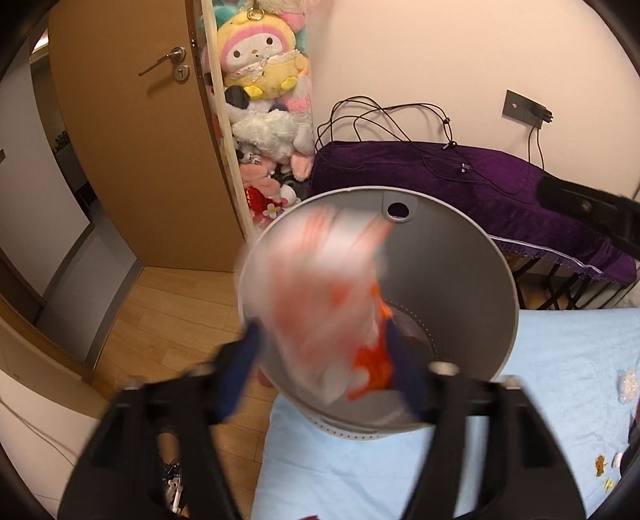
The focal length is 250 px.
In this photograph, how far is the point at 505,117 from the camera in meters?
0.500

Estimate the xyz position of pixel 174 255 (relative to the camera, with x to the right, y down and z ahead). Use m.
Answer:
(-0.775, -0.020, 1.117)

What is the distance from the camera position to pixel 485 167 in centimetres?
52.5

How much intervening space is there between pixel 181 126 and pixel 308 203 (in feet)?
2.143

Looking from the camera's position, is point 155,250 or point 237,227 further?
point 155,250

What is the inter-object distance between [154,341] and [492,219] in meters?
1.377

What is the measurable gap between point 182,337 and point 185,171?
2.354ft

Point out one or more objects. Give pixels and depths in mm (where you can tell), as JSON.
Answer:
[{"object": "grey round bin", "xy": [460, 256], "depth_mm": 227}, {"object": "blue bedsheet", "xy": [560, 380]}]

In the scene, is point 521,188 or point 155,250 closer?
point 521,188

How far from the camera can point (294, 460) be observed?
0.287 m

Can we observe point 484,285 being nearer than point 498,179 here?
Yes

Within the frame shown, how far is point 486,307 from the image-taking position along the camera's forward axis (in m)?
0.188

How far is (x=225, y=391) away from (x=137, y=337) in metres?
1.280

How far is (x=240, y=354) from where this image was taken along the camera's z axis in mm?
89

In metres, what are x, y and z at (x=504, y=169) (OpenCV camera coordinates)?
(0.517, -0.258, 0.520)

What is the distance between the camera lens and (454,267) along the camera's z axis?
241 mm

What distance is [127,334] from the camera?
0.928m

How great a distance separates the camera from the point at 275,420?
13.59 inches
